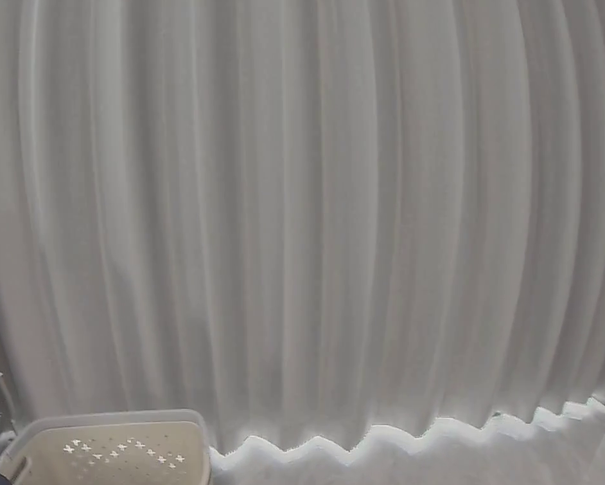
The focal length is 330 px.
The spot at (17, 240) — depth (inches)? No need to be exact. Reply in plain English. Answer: Relative to the camera, the spot at (17, 240) sits at a depth of 30 inches.
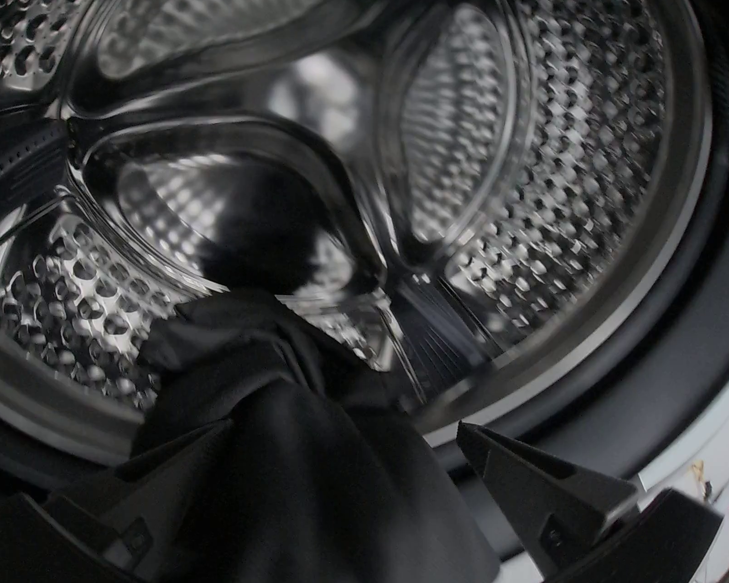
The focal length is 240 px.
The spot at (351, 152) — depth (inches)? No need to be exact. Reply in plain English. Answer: Relative to the camera, the spot at (351, 152) sits at a depth of 8 inches.
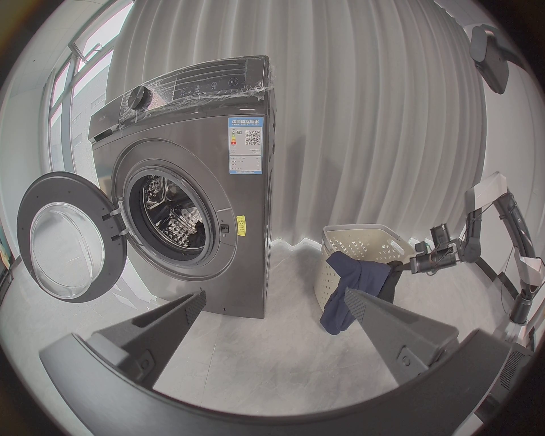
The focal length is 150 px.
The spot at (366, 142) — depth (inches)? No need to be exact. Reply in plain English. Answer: Relative to the camera, the spot at (366, 142) sits at a depth of 28 inches.
